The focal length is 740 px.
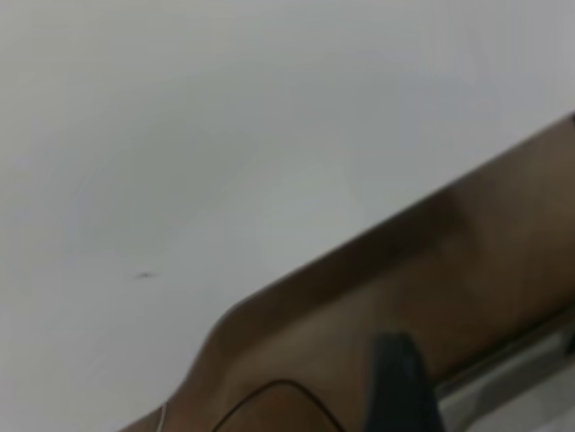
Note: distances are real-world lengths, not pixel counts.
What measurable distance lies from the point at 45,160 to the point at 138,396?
0.121 metres

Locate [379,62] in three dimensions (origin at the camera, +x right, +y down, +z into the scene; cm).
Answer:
(4.6, -7.6, 36.8)

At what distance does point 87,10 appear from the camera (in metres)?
0.371

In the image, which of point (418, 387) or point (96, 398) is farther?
point (96, 398)

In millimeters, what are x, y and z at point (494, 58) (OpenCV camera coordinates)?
(102, -78, 369)

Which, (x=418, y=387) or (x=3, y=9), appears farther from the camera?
(x=3, y=9)

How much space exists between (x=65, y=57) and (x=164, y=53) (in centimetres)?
4.9

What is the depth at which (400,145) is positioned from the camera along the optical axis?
35.9 cm

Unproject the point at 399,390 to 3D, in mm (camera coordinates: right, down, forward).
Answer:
(16, 24, 105)

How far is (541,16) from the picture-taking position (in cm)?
37.4

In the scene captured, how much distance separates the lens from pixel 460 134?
360 mm

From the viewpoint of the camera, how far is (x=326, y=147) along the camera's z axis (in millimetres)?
358

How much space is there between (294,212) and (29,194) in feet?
0.413

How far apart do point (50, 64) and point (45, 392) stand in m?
0.158

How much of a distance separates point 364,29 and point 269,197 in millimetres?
99

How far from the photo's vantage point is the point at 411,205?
353 mm

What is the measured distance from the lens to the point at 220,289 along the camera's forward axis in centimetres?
34.2

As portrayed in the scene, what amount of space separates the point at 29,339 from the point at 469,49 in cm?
25.1

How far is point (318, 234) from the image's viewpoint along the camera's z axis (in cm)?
34.8

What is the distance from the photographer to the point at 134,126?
1.177ft
